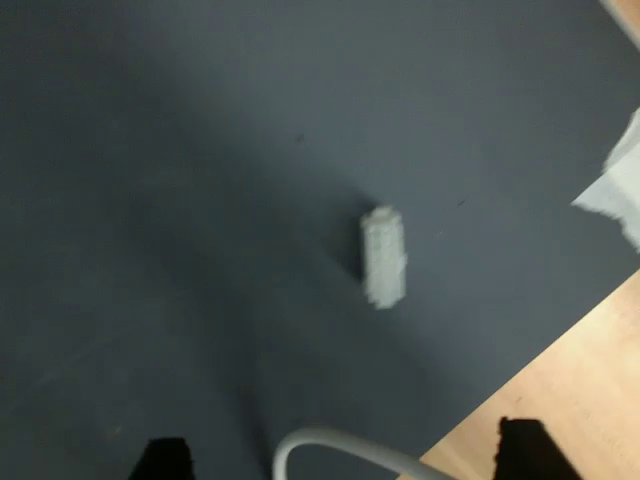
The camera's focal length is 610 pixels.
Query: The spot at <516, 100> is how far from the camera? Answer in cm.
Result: 20.0cm, roughly.
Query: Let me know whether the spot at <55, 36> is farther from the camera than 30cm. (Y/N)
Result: N
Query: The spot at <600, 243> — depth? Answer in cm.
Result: Its depth is about 20.9cm.
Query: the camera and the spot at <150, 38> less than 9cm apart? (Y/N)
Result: N
